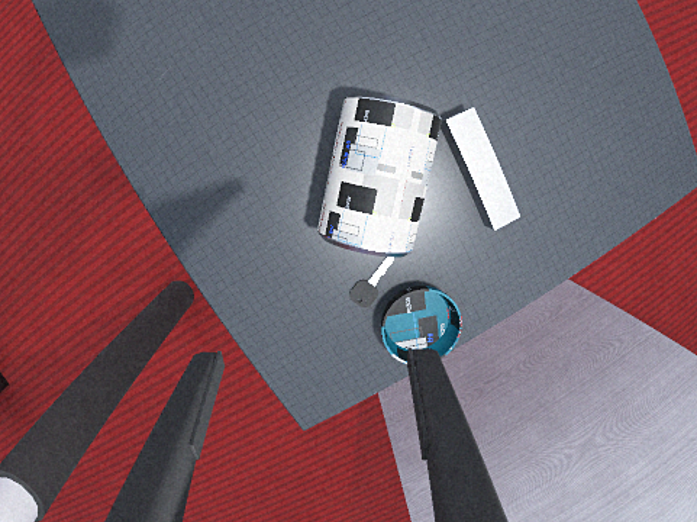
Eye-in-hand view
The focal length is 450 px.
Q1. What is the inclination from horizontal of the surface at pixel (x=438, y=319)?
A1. 0°

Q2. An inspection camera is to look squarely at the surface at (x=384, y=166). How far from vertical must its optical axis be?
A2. 5°

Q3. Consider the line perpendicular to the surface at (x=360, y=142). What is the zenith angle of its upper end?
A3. 36°

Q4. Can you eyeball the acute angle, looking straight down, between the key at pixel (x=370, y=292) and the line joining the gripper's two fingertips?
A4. 52°

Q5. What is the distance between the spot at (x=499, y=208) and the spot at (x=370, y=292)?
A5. 13.2 cm

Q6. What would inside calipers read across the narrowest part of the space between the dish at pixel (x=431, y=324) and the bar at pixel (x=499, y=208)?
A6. 6.8 cm

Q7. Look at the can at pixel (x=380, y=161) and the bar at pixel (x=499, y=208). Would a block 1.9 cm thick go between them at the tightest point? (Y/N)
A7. N

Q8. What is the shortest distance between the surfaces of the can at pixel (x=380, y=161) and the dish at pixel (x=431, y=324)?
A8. 3.7 cm

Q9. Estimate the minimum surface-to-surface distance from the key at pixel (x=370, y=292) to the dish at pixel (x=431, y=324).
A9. 1.1 cm

